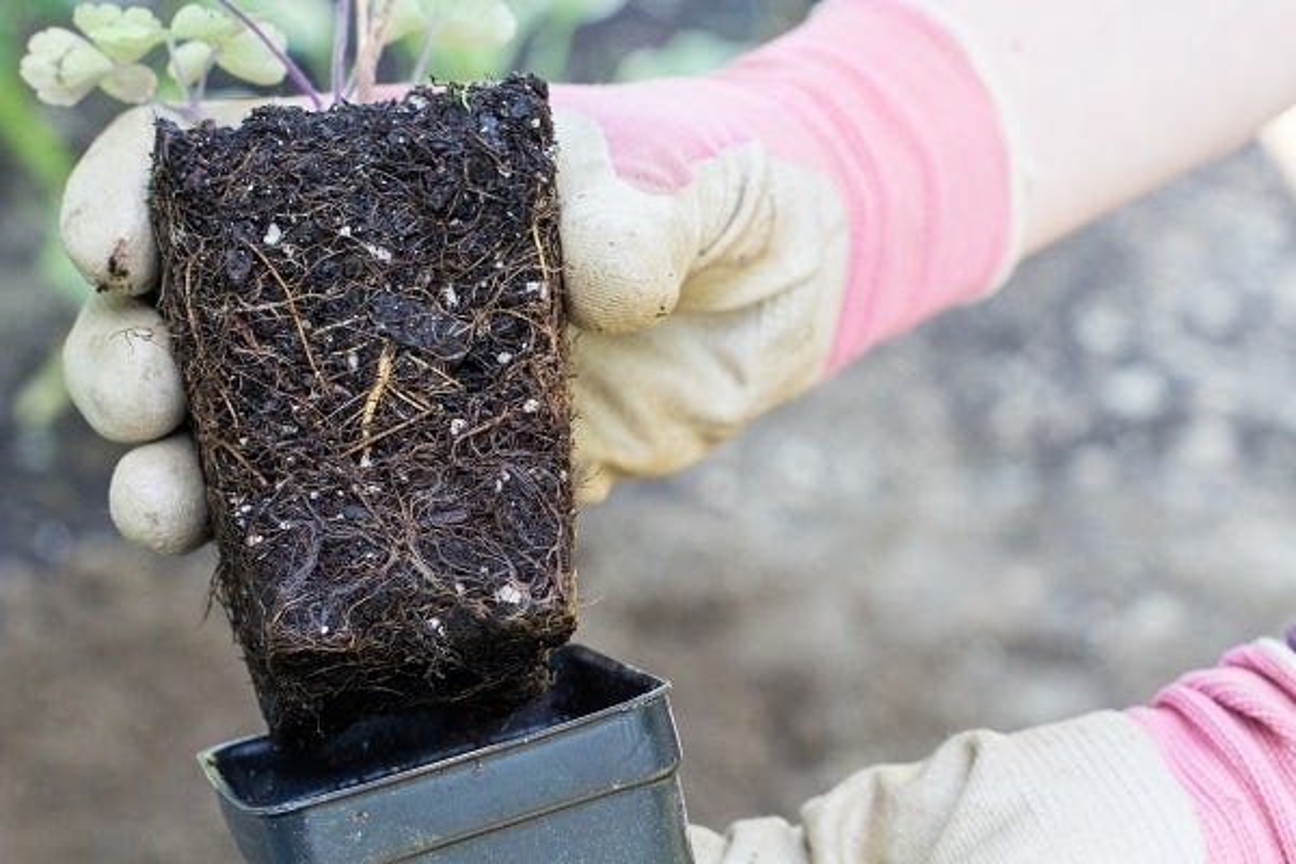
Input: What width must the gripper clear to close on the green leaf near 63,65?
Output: Roughly 1.4 cm
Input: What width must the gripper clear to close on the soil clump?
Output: Roughly 5.6 cm
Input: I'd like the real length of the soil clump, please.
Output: Roughly 9.0 cm
